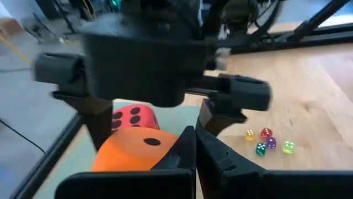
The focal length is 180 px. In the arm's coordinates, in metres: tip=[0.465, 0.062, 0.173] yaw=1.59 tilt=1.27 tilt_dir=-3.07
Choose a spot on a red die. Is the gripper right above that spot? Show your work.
Red die: pixel (134, 117)
Spot straight below the gripper: (194, 132)
Gap right in the picture ~ -0.092 m
Gap up in the picture ~ 0.118 m
Picture right, in the arm's axes = (cos(yaw), sin(yaw)) = (cos(1.59), sin(1.59)) = (-0.019, 1.000)
Picture up, in the arm's axes = (-sin(yaw), cos(yaw)) = (-1.000, -0.019)
Move = gap right * picture right + gap up * picture up = -0.092 * (-0.019, 1.000) + 0.118 * (-1.000, -0.019) = (-0.116, -0.094) m
Goal = tip + move = (0.465, 0.062) + (-0.116, -0.094) = (0.349, -0.032) m
Length of the move = sqrt((-0.116)**2 + (-0.094)**2) = 0.149 m
Lined up (within 0.02 m)? 0.149 >= 0.02, so no
